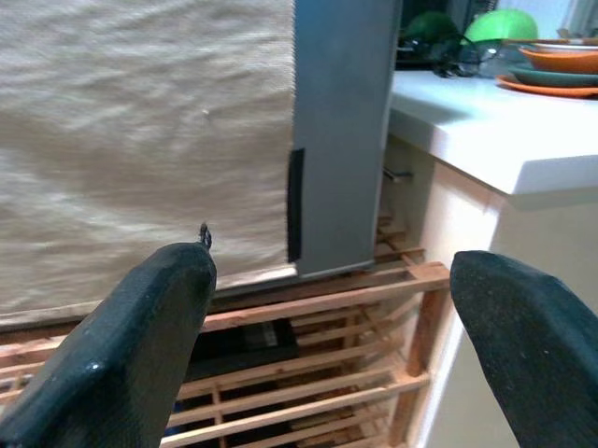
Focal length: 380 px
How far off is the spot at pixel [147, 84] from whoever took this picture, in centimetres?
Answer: 26.4 centimetres
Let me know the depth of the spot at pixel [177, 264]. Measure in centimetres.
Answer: 7.9 centimetres
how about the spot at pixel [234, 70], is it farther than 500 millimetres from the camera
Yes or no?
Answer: no
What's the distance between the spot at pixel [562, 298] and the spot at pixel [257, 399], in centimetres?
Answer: 50.1 centimetres
